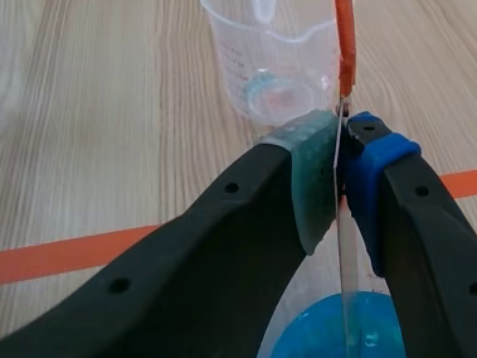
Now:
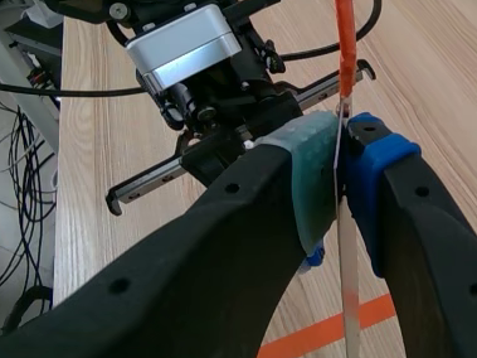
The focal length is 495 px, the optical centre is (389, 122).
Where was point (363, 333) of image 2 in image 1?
hidden
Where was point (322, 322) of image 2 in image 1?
hidden
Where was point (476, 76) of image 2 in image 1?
out of view
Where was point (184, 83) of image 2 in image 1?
out of view
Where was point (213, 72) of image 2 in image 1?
out of view
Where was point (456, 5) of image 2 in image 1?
out of view
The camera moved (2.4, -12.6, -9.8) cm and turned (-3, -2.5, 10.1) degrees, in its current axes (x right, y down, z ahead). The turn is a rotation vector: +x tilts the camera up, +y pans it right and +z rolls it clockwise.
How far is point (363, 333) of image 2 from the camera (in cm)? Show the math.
Match in image 1: hidden, so can't triangulate
Estimated depth ≈ 39.5 cm
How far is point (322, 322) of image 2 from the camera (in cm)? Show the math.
Match in image 1: hidden, so can't triangulate
Estimated depth ≈ 40.3 cm
